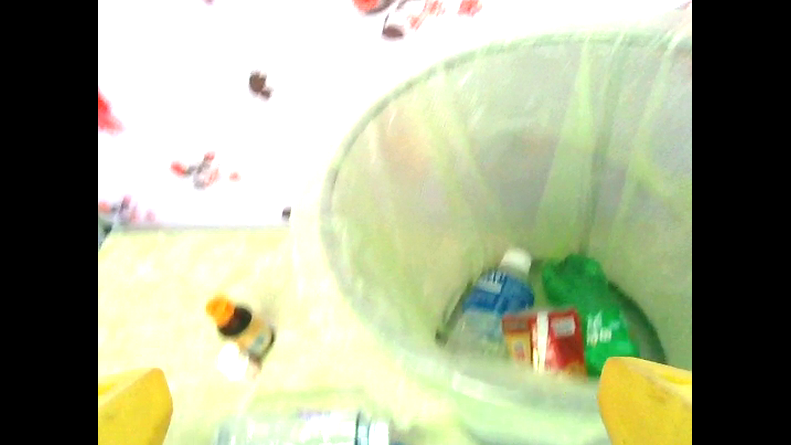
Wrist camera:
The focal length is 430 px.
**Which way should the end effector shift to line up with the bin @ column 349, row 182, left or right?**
The answer is left.

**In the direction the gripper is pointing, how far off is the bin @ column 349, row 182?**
19.4 cm ahead.

